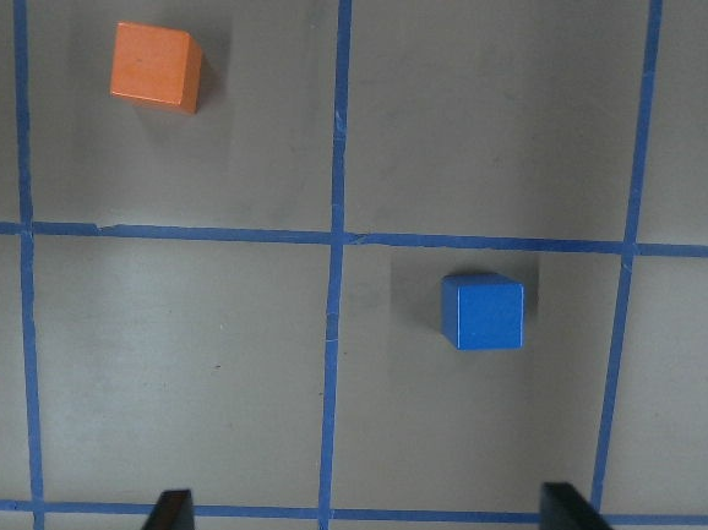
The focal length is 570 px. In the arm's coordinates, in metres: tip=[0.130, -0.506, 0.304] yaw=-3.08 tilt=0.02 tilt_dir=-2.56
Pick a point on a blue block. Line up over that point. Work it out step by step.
Blue block: pixel (482, 310)
Where the gripper would land: (329, 328)
Offset right in the image ~ 0.109 m
Offset up in the image ~ 0.018 m
Image right, in the arm's axes = (cos(yaw), sin(yaw)) = (cos(-3.08), sin(-3.08)) = (-0.998, -0.062)
Image up, in the arm's axes = (-sin(yaw), cos(yaw)) = (0.062, -0.998)
Move = offset right * image right + offset up * image up = 0.109 * (-0.998, -0.062) + 0.018 * (0.062, -0.998) = (-0.108, -0.025) m
Target = tip + move = (0.130, -0.506) + (-0.108, -0.025) = (0.022, -0.531) m
Length of the move = sqrt((-0.108)**2 + (-0.025)**2) = 0.111 m
Lined up before the move (within 0.02 m)? 0.111 >= 0.02, so no
